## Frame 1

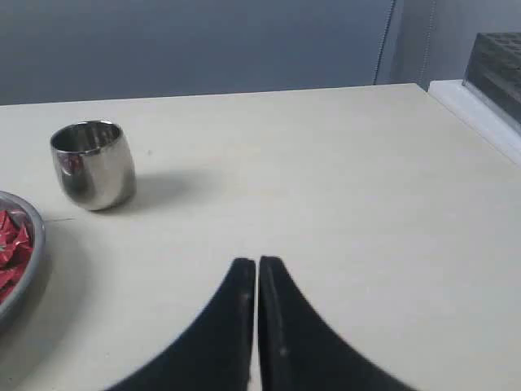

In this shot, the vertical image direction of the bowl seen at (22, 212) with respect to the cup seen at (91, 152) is down.
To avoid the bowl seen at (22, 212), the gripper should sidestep right.
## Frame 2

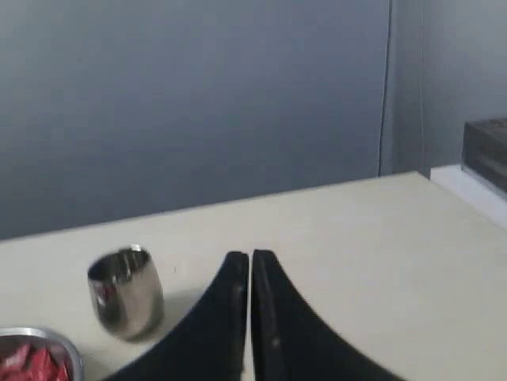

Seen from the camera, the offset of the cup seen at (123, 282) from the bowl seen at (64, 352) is 0.051m right, 0.062m up and 0.019m forward.
